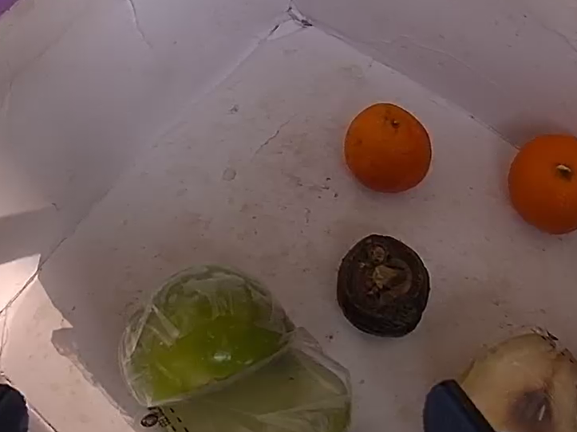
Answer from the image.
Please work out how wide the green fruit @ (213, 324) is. I'd estimate 3.5 cm.
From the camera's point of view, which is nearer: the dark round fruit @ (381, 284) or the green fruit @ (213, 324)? It looks like the green fruit is nearer.
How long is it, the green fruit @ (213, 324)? I'd say 5.1 cm.
